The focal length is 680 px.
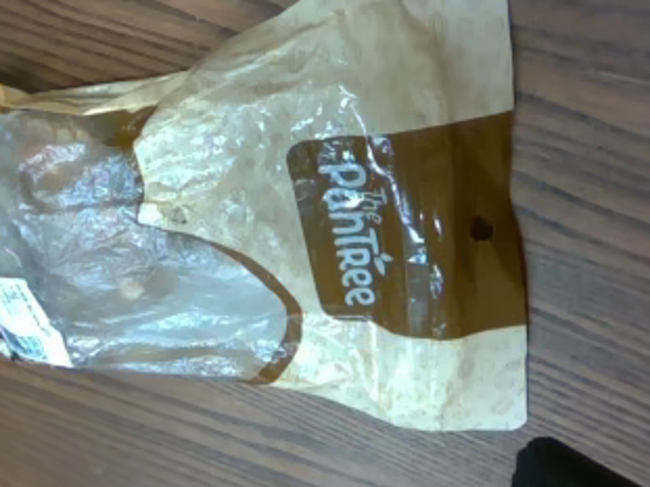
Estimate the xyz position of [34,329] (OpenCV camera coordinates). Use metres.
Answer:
(-0.112, 0.034, 0.249)

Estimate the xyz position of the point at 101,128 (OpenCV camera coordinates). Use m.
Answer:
(-0.070, -0.036, 0.204)

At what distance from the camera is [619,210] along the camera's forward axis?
0.207 meters

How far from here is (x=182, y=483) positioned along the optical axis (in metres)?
0.313

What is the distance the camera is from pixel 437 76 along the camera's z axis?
190 millimetres

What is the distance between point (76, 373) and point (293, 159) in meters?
0.172

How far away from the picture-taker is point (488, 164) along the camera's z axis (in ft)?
0.666

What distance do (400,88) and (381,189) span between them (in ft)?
0.098

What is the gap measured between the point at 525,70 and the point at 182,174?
0.331 ft

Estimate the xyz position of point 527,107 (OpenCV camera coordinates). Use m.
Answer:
(0.056, -0.038, 0.202)

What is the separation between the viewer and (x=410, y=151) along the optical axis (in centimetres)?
19.4

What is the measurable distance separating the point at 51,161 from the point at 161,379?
0.119 m

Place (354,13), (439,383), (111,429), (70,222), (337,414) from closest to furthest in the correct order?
(354,13)
(70,222)
(439,383)
(337,414)
(111,429)

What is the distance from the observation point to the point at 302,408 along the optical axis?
0.893 feet

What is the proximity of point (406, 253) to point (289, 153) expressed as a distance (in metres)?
0.047

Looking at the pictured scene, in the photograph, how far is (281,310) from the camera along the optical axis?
9.07 inches

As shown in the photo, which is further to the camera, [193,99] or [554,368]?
[554,368]

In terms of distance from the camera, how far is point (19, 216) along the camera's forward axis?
0.696 ft

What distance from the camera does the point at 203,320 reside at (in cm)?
23.4

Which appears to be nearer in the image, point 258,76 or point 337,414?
point 258,76

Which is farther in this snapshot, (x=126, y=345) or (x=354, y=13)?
(x=126, y=345)

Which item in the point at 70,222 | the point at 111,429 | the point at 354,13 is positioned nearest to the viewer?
the point at 354,13

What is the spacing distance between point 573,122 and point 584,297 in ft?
0.181
